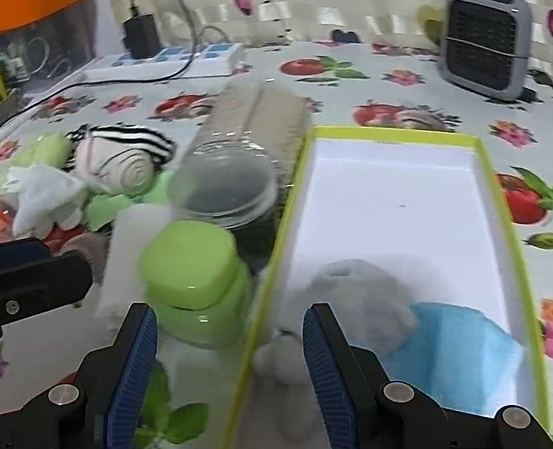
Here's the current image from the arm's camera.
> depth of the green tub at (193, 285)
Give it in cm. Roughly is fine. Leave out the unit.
20
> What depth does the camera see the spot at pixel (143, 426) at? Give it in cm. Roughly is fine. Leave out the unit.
20
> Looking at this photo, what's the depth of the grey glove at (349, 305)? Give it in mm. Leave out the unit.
186
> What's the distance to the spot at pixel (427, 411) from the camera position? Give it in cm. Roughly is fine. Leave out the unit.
7
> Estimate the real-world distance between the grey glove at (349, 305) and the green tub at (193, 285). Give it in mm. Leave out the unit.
76
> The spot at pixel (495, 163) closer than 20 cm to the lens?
no
